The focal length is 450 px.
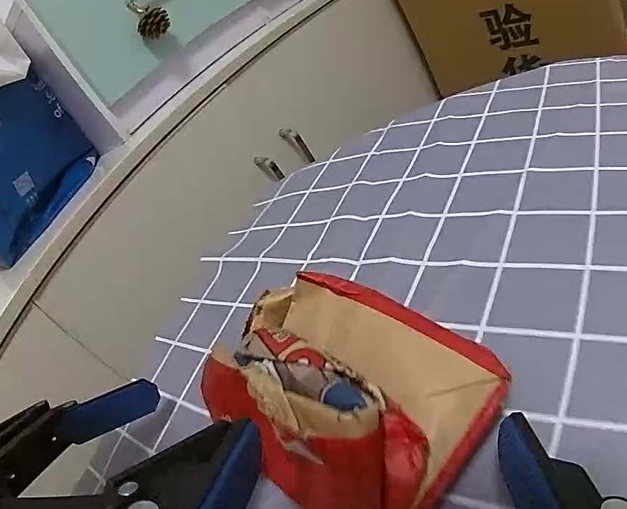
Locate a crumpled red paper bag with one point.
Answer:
(356, 434)

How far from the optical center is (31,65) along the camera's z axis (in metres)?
0.529

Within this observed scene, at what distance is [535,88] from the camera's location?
27.1cm

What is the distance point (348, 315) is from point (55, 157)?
60.3cm

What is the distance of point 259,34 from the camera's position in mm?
667

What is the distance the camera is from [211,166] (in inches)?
23.36

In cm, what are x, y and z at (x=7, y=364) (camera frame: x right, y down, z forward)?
(-33.3, 10.3, 38.9)

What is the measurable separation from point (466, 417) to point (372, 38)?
34.39 inches

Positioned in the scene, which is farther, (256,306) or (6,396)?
(6,396)

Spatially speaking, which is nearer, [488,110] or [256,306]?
[256,306]

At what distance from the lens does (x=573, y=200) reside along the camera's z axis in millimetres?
185

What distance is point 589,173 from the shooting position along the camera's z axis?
0.624ft

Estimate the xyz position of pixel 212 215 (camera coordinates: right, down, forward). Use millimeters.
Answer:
(-136, -54, 595)

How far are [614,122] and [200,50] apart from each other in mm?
647

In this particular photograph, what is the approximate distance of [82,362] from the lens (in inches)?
17.89

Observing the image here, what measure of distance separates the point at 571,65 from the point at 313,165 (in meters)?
0.213

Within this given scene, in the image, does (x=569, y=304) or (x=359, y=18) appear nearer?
(x=569, y=304)

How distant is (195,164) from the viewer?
574 millimetres
